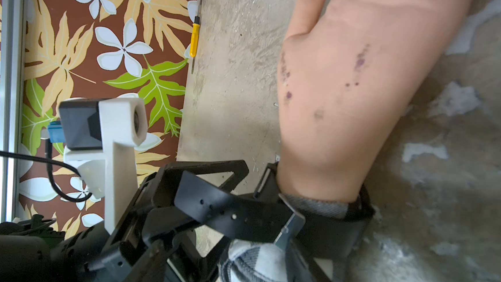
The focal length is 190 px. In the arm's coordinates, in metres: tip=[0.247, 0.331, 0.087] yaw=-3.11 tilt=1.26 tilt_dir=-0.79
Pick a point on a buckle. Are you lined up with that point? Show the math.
Buckle: at (290, 228)
Where the gripper would land if lowered straight down: (256, 247)
Gap right in the image ≈ 0.018 m
Gap up in the image ≈ 0.010 m
Image right, in the arm's axes = (cos(yaw), sin(yaw)) = (cos(-3.11), sin(-3.11)) = (-1.000, -0.032)
Image up, in the arm's axes = (-sin(yaw), cos(yaw)) = (0.032, -1.000)
Move = gap right × image right + gap up × image up = 0.018 × (-1.000, -0.032) + 0.010 × (0.032, -1.000) = (-0.018, -0.011) m
Target = tip + move = (0.247, 0.331) + (-0.018, -0.011) = (0.229, 0.320) m
Distance to move = √((-0.018)² + (-0.011)²) = 0.021 m
Lined up (within 0.02 m)? 0.021 ≥ 0.02, so no
